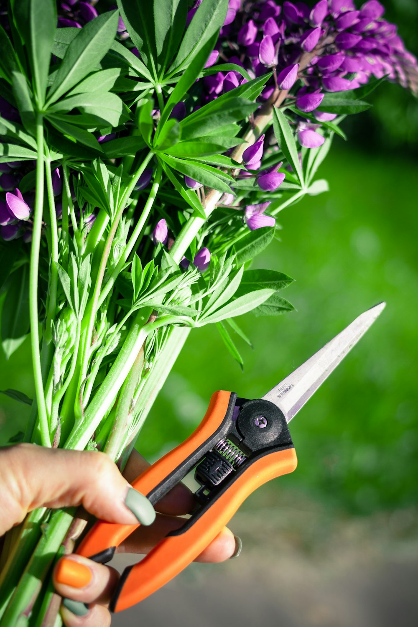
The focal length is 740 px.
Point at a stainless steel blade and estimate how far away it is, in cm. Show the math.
Location: (319, 365)
Edges: (279, 407), (384, 303)
Size in the image = sqrt((384 - 279)^2 + (407 - 303)^2) = 148 px
Actual size: about 7.0 cm
Distance = focal length * actual size / size in the image = 740 * 7.0 / 148 = 35.0 cm
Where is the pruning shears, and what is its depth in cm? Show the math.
Location: (220, 468)
Edges: (110, 606), (380, 303)
Size in the image = sqrt((380 - 110)^2 + (606 - 303)^2) = 406 px
Actual size: about 18.2 cm
Distance = focal length * actual size / size in the image = 740 * 18.2 / 406 = 33.2 cm
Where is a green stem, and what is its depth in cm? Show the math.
Location: (34, 287)
Edges: (39, 114), (44, 445)
Size in the image = sqrt((44 - 39)^2 + (445 - 114)^2) = 331 px
Actual size: about 12.9 cm
Distance = focal length * actual size / size in the image = 740 * 12.9 / 331 = 28.8 cm
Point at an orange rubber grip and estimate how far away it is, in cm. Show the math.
Location: (197, 531)
Edges: (111, 608), (291, 447)
Size in the image = sqrt((291 - 111)^2 + (608 - 447)^2) = 241 px
Actual size: about 10.2 cm
Distance = focal length * actual size / size in the image = 740 * 10.2 / 241 = 31.3 cm
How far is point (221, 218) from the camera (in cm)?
35.2
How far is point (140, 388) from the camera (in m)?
0.331
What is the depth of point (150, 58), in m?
0.304
